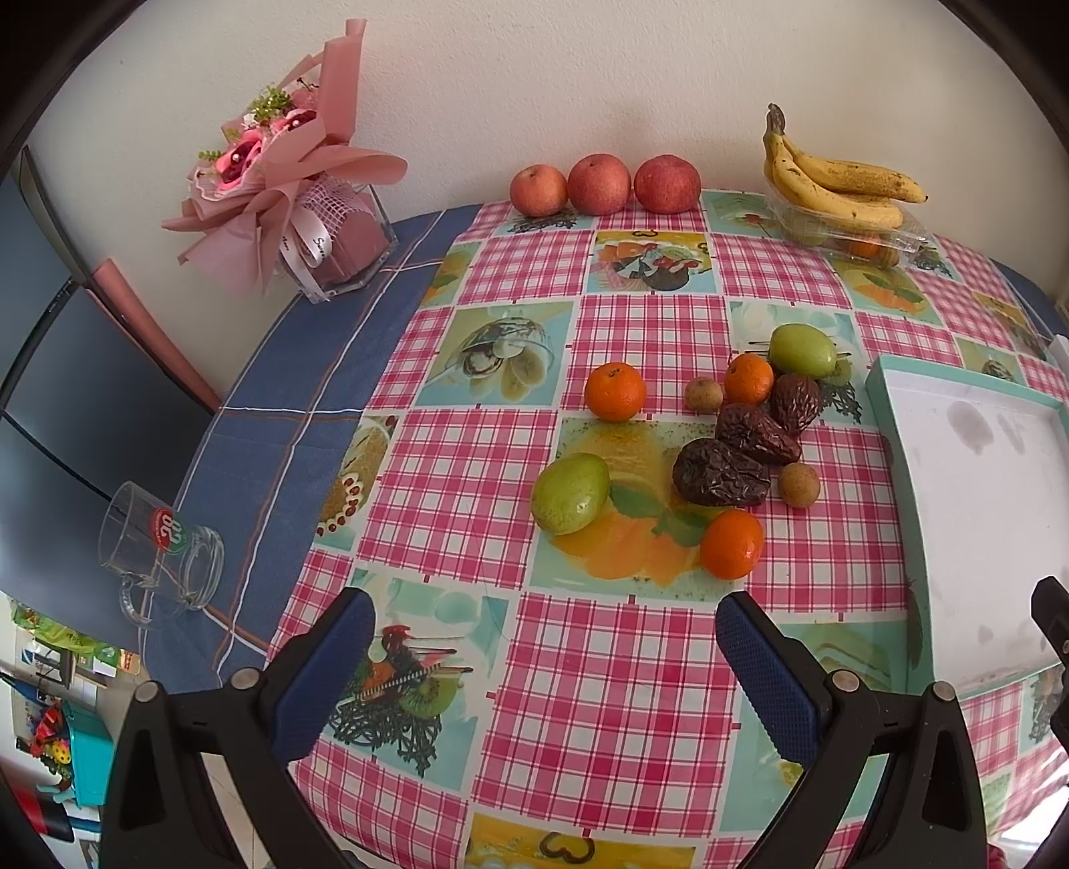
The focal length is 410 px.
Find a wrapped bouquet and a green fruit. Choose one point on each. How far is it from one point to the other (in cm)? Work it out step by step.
Wrapped bouquet: at (288, 174), depth ~ 25.2 cm
Green fruit: at (570, 493), depth ~ 21.3 cm
Offset in the image plane ~ 38.2 cm
Depth offset = 25.2 - 21.3 = 3.9 cm
Straight-line distance = sqrt(offset in the image plane**2 + depth offset**2) = sqrt(38.2**2 + 3.9**2) = 38.4 cm
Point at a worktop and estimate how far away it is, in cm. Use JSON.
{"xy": [428, 468], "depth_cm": 28.1}
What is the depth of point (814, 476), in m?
0.194
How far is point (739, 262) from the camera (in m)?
0.315
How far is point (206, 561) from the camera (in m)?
0.284
